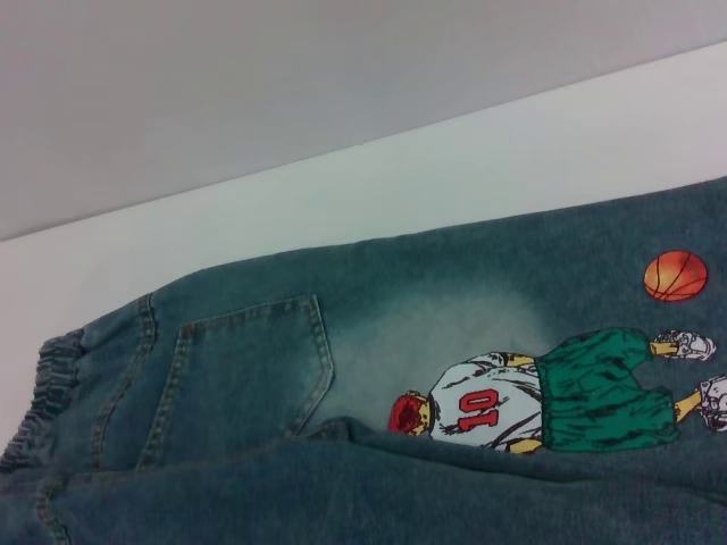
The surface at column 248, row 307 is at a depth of 0.46 m.
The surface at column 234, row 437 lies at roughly 0.40 m from the camera.
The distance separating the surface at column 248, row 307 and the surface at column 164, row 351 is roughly 0.07 m.
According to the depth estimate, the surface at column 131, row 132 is 0.55 m from the camera.
